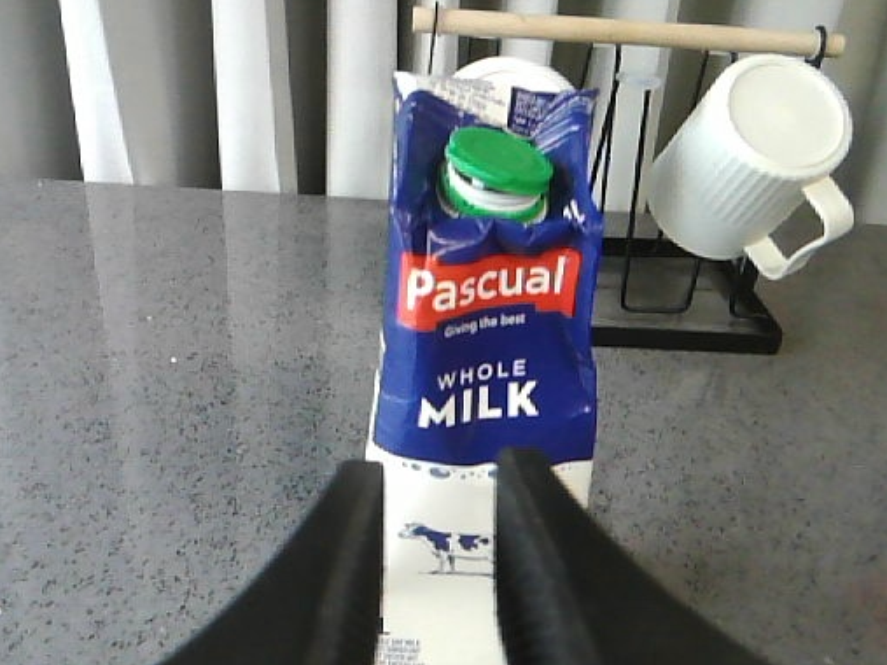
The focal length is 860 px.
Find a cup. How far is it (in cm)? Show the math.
Position in the image: (765, 137)
Edges: (707, 256), (833, 86)
Size in pixels = sqrt((833 - 707)**2 + (256 - 86)**2) = 212 px
Physical size ~ 11.4 cm
Depth = focal length * physical size / size in pixels = 860 * 11.4 / 212 = 46.2 cm
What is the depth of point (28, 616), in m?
0.322
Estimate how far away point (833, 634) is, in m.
0.338
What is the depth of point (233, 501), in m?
0.382
